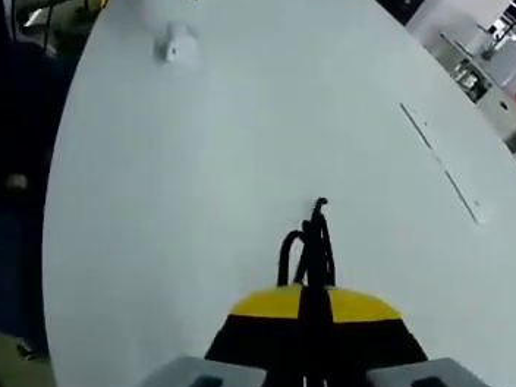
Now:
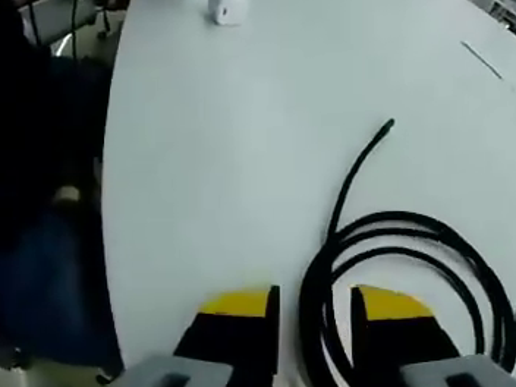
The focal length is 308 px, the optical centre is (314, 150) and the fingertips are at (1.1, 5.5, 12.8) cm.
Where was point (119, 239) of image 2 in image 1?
[56, 238]
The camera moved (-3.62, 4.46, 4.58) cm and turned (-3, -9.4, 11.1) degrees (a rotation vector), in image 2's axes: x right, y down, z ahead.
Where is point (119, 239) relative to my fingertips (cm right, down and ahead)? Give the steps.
Same point in image 1: (56, 238)
Lens distortion: too large to triangulate
Estimated depth ≈ 13.5 cm
Right of the camera ≈ -10.4 cm
Down from the camera ≈ 4.8 cm
From the fingertips = (right, down, depth) - fingertips = (-10.4, 4.8, 13.5) - (1.1, 5.5, 12.8) = (-11.5, -0.7, 0.7) cm
Is that point where the fingertips would close? no
